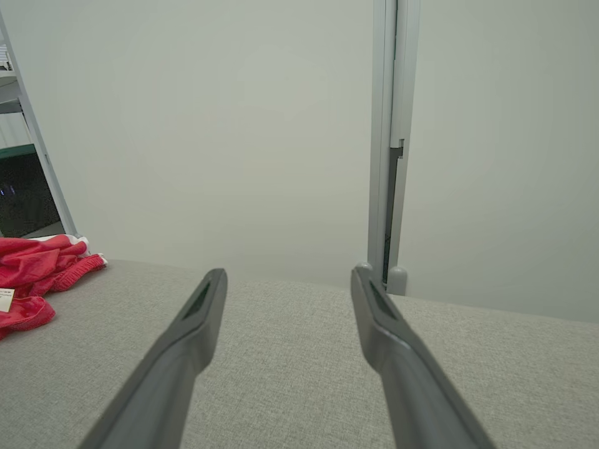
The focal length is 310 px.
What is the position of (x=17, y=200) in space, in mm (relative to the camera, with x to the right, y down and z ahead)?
(-1728, -152, 1778)

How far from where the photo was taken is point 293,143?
2.153 ft

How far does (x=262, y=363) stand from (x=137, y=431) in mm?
212

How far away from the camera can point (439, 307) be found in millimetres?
341

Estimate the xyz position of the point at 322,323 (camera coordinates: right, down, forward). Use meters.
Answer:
(0.023, 0.100, 0.301)

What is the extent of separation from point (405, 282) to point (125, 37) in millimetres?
835

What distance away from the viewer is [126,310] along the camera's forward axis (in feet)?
1.108

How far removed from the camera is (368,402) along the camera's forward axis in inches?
8.17

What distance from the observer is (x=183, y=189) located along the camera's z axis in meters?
0.797

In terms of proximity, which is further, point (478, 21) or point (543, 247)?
point (543, 247)

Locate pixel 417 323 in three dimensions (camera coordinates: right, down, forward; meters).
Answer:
(0.116, 0.099, 0.302)

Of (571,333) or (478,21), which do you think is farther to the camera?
(478,21)

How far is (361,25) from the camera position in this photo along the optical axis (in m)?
0.547

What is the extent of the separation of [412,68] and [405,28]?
0.061 m

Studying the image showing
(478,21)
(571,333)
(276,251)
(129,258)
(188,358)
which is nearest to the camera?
(188,358)

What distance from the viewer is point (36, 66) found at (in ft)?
2.696

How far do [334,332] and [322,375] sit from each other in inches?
2.22

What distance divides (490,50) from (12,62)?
1.171 m

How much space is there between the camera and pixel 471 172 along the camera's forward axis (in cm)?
56.2

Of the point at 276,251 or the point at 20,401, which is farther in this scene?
the point at 276,251

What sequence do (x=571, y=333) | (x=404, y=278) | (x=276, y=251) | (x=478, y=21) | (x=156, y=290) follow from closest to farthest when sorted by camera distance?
(x=571, y=333) → (x=156, y=290) → (x=478, y=21) → (x=404, y=278) → (x=276, y=251)

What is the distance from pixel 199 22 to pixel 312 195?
417mm

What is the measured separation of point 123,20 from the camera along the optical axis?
27.11 inches
